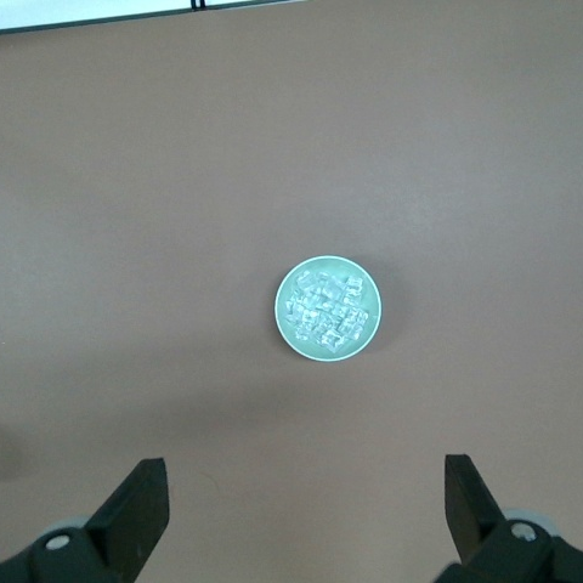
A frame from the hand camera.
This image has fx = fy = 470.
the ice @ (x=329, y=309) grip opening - 10.1 cm
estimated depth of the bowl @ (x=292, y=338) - 60.8 cm
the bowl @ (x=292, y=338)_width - 13.7 cm
